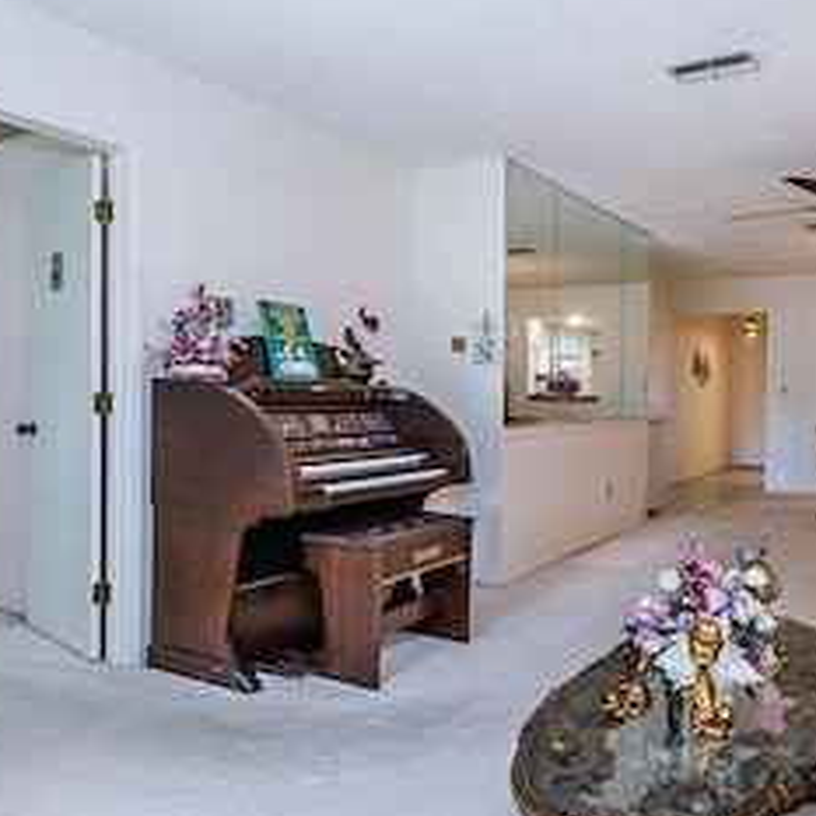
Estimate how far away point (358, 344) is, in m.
4.180
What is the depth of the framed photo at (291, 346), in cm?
396.5
